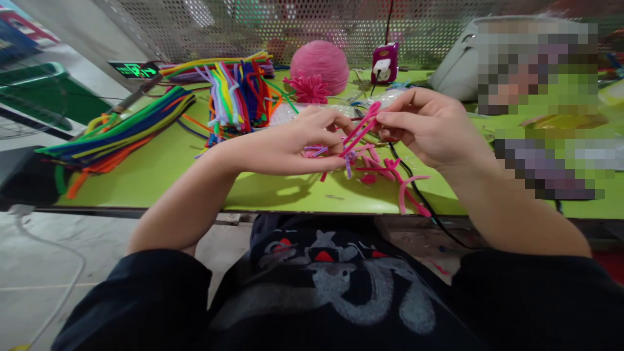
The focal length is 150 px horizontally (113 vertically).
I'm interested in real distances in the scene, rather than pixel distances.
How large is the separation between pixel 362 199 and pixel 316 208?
75mm

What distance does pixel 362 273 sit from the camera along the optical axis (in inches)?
7.24

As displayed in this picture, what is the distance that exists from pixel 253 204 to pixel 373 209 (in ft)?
0.61

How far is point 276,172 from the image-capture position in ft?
0.47

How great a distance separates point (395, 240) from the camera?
0.95m

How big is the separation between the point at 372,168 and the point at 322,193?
109 millimetres

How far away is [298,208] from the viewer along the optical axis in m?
0.23

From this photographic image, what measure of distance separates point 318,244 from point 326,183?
14.5 cm

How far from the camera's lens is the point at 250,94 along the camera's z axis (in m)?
0.34

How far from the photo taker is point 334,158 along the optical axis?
0.510 ft

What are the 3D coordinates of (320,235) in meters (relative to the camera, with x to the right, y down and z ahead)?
(0.011, 0.152, 0.299)

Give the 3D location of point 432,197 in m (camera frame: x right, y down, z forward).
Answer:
(0.185, 0.043, 0.240)

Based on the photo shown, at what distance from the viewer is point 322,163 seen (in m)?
0.15

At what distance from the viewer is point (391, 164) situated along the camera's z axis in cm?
27.7

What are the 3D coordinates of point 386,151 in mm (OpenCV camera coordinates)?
(141, -66, 302)

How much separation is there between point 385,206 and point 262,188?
200mm

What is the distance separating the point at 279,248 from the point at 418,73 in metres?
0.74

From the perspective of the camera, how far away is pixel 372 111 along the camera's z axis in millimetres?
186
